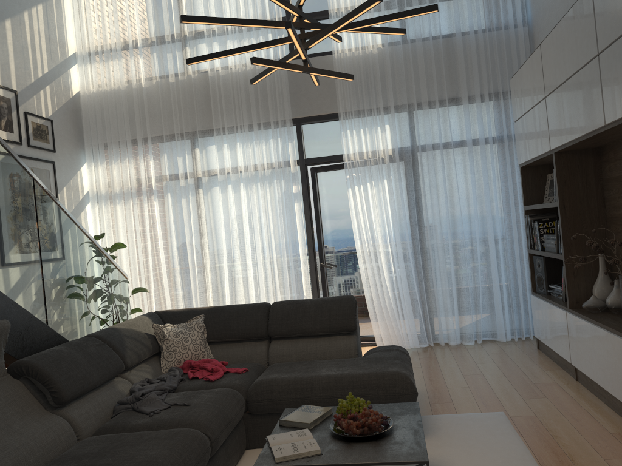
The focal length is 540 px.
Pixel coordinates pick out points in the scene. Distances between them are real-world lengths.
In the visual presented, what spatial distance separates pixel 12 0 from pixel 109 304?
3163mm

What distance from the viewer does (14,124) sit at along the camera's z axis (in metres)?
4.86

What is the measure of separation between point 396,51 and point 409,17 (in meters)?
3.19

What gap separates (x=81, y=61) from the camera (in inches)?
230

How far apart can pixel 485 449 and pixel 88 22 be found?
221 inches

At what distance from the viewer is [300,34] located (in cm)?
243

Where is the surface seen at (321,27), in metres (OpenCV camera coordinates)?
(0.05, -0.94, 2.46)

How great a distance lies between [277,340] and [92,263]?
1427mm

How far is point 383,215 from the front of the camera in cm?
547

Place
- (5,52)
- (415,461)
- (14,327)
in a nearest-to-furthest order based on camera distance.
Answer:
(415,461) → (14,327) → (5,52)

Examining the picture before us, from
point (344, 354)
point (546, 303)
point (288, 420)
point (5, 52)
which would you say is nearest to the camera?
point (288, 420)

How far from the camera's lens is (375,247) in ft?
17.4

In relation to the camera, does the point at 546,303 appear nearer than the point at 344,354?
No

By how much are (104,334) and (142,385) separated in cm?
42

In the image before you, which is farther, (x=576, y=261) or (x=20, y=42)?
(x=20, y=42)

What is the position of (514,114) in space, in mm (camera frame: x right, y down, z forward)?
(1841, -1070, 4880)

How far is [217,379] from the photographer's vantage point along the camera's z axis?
335 centimetres

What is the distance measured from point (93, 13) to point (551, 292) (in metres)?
5.46

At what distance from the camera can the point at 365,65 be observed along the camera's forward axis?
545 centimetres

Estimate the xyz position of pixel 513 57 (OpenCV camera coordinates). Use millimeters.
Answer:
(1967, -1701, 5229)

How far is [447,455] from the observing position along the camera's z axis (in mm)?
2856

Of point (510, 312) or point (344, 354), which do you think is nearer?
point (344, 354)

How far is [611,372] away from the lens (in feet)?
10.5
